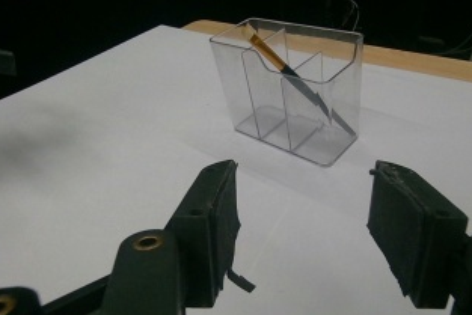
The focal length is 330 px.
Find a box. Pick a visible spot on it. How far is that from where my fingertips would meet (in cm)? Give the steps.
Where the fingertips would meet: at (304, 204), depth ≈ 11.2 cm
Box: at (293, 107), depth ≈ 27.6 cm
Ahead = object depth − fingertip depth = 27.6 − 11.2 = 16.4 cm
Right of the fingertips ≈ 0.4 cm
Down from the fingertips ≈ -7.0 cm
Distance = √(ahead² + right² + down²) = √(16.4² + 0.4² + (-7.0)²) = 17.8 cm
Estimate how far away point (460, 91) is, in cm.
36.2
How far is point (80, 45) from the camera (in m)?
0.804
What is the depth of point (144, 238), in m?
0.073
